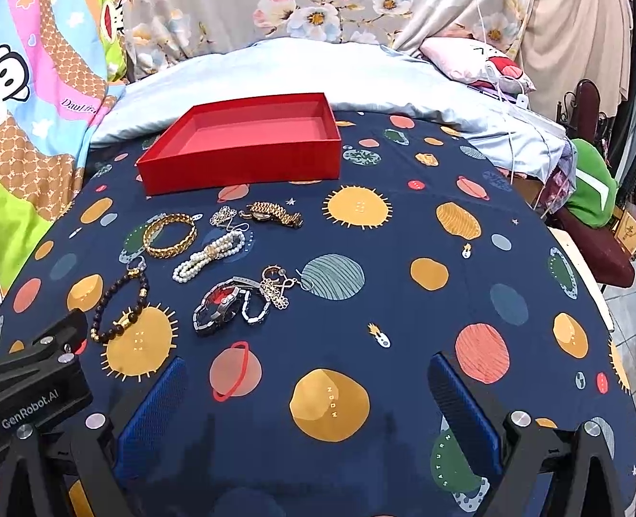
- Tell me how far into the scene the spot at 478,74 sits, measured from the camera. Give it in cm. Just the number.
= 78.7
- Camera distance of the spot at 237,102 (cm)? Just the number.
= 46.7
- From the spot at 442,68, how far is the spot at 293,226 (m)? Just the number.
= 1.029
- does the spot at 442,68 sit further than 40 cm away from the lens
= yes
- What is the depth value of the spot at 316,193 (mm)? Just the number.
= 318
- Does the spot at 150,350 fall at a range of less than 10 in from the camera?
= yes
